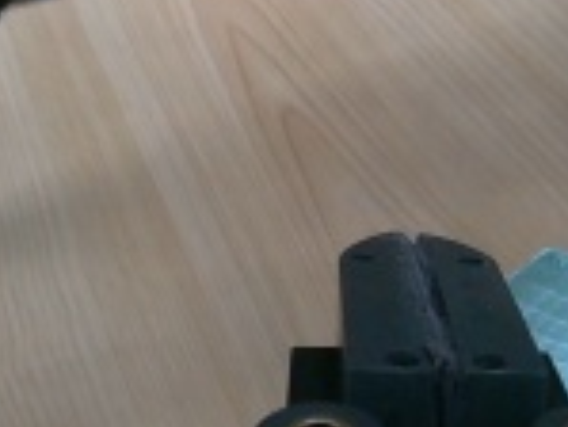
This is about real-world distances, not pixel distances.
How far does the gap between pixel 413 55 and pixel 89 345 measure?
144 mm

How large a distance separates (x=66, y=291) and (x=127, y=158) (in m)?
0.051

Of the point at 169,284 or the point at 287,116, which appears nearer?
the point at 169,284

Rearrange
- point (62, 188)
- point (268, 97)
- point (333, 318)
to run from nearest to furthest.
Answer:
point (333, 318)
point (62, 188)
point (268, 97)

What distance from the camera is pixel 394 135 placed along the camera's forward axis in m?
0.251

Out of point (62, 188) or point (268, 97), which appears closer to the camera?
point (62, 188)

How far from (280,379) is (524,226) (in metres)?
0.080

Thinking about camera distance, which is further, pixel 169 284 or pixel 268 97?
pixel 268 97

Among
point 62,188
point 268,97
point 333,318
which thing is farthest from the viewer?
point 268,97

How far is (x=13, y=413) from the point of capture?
0.630ft

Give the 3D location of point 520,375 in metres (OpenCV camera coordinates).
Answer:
(0.023, 0.016, 0.078)

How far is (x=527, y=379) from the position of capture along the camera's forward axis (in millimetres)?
78

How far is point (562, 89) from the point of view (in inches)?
10.29

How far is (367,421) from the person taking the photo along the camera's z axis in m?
0.074

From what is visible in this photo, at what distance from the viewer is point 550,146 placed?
0.244m

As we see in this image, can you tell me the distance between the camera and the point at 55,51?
0.290 m

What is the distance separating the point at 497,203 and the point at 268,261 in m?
0.066

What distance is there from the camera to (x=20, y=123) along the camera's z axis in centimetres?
26.5

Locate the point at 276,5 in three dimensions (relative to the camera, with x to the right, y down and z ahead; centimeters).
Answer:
(-0.2, -7.3, 30.1)

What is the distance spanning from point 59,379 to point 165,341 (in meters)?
0.026

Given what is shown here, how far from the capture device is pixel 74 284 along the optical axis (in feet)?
0.715

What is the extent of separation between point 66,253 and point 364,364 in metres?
0.160

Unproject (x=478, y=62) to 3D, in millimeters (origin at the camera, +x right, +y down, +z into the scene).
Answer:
(65, -49, 274)
